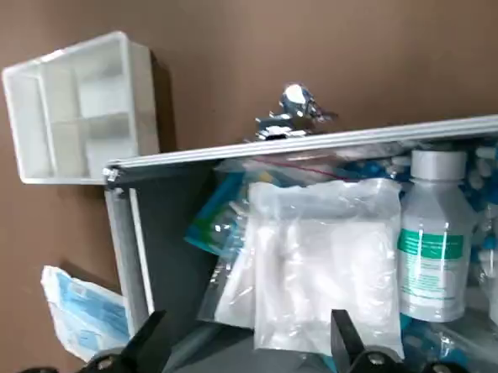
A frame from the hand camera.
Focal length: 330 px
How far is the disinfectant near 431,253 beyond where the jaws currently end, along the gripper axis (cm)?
3.0 cm.

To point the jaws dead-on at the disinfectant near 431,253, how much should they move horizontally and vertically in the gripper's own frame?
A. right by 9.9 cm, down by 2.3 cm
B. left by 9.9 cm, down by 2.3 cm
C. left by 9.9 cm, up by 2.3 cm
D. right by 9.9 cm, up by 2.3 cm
D. right by 9.9 cm, up by 2.3 cm

